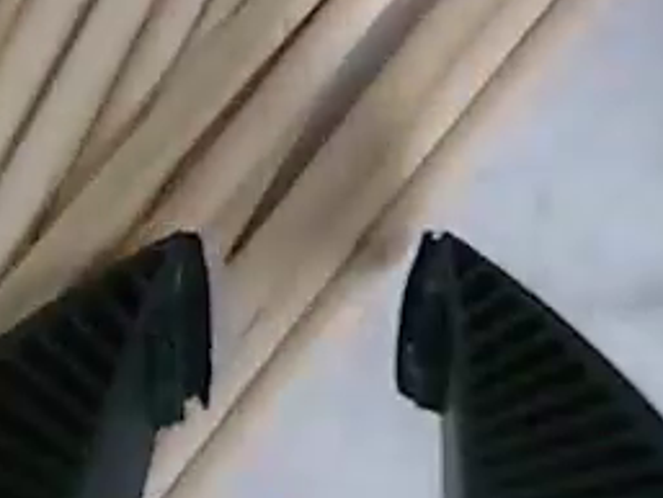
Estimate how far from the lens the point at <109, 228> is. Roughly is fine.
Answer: It's roughly 6 in from the lens.
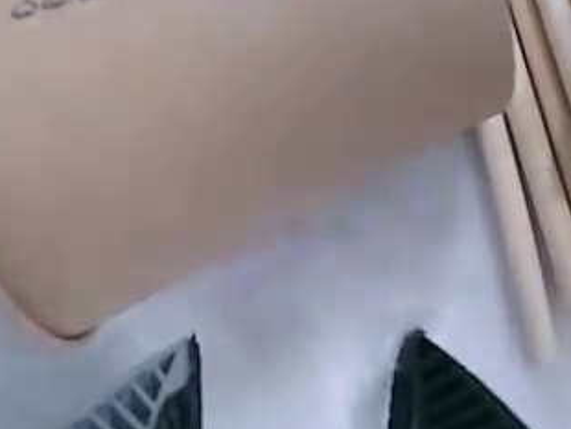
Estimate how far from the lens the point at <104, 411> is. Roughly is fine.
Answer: It's roughly 4 in from the lens.
